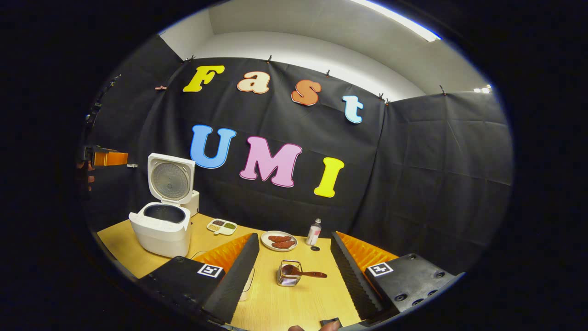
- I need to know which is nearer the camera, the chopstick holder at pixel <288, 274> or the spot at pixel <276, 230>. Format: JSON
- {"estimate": "chopstick holder at pixel <288, 274>"}
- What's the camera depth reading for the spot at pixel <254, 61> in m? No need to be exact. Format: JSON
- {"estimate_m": 0.87}
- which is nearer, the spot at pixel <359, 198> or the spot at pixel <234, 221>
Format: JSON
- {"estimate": "spot at pixel <234, 221>"}
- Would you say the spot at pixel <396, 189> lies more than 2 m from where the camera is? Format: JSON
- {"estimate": false}
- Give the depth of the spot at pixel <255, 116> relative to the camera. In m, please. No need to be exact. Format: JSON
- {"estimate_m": 0.90}
